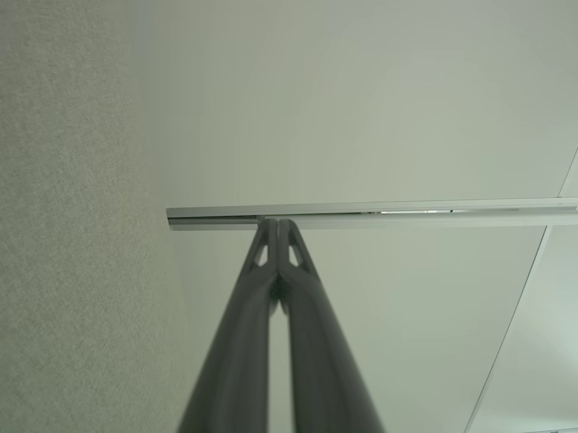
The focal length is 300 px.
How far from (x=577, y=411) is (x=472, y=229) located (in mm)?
900

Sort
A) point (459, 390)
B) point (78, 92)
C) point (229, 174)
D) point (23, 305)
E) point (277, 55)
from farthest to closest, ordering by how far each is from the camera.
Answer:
point (459, 390) > point (229, 174) > point (277, 55) > point (78, 92) > point (23, 305)

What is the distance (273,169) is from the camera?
708 mm

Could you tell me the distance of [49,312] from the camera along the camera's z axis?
0.192 metres

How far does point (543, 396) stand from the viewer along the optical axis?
38.19 inches

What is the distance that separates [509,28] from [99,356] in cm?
82.9

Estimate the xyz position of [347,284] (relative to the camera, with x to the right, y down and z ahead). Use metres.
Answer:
(0.157, 0.181, 0.795)

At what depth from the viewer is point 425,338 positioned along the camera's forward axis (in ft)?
2.854

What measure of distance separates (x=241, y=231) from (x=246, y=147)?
22.6cm

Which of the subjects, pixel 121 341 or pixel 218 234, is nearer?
pixel 121 341

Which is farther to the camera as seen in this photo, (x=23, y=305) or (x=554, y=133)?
(x=554, y=133)

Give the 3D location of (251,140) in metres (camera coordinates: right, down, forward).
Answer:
(-0.084, -0.175, 0.672)

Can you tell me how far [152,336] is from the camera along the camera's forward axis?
1.145 feet

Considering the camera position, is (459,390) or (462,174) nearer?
(462,174)

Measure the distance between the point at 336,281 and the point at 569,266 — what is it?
0.621 m

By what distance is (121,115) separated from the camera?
0.994ft

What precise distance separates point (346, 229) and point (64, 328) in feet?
2.036

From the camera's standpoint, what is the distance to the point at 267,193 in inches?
29.06

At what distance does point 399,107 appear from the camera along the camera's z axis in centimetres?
64.7

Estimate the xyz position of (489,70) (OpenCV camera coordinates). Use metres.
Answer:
(0.416, -0.303, 0.592)

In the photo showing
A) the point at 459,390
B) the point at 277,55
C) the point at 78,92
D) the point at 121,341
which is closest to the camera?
the point at 78,92

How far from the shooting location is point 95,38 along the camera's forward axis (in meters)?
0.260

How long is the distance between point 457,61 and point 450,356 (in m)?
0.818
